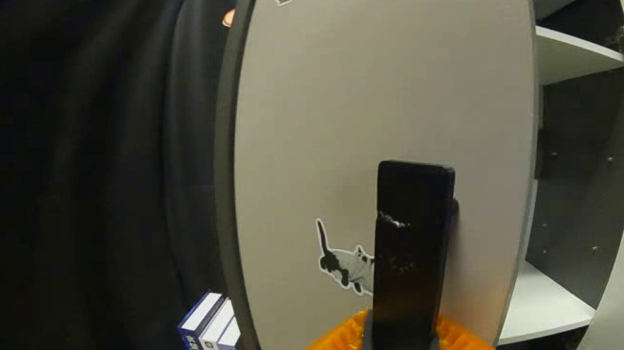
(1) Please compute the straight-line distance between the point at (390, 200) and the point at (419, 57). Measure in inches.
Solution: 3 inches
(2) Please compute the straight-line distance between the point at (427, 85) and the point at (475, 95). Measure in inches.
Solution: 1 inch
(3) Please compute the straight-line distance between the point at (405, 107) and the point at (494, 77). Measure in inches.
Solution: 2 inches
